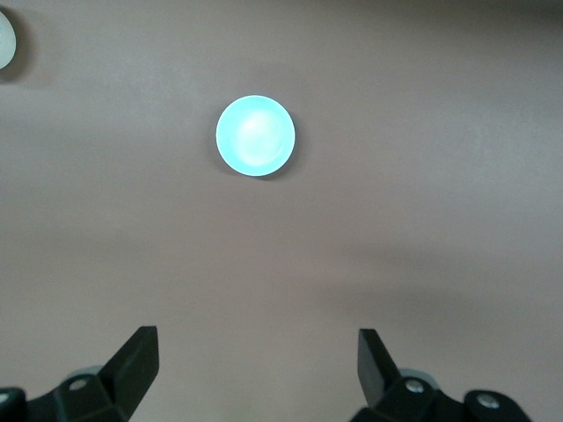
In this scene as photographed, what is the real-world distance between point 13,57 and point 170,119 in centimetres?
26.7

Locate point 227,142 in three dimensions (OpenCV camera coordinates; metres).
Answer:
(-0.089, -0.110, 0.539)

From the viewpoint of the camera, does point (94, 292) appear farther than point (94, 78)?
Yes

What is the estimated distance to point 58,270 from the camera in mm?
591

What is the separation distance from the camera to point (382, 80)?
53.9 centimetres

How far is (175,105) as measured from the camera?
54.9 centimetres

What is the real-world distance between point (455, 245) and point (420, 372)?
0.779 feet

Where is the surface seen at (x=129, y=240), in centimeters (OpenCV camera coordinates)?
(-26.4, 4.8, 58.1)

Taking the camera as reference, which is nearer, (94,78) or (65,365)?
(94,78)

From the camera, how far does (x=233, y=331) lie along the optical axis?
600 mm

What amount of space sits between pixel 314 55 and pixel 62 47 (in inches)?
15.89

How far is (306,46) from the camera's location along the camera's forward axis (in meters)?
0.533

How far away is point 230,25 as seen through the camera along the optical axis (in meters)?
0.530

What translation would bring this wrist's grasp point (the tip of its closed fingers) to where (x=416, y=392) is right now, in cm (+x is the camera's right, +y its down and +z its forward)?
(5.0, -0.6, -6.3)

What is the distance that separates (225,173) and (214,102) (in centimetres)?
11.6

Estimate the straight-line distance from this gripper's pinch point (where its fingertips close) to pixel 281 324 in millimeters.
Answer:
453

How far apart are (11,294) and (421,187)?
73.6cm

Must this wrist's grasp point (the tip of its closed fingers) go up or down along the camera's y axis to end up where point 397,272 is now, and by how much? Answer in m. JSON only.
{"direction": "down", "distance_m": 0.044}

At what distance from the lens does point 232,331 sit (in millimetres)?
600

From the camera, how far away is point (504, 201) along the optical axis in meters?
0.561

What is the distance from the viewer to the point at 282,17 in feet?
1.730

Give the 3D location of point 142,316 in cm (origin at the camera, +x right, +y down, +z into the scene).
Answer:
(-25.0, 18.6, 60.0)

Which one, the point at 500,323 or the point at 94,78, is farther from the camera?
the point at 500,323

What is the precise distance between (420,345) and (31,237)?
0.704 meters

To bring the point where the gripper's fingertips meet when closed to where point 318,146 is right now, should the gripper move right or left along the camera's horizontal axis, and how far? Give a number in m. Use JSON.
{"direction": "right", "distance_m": 0.067}
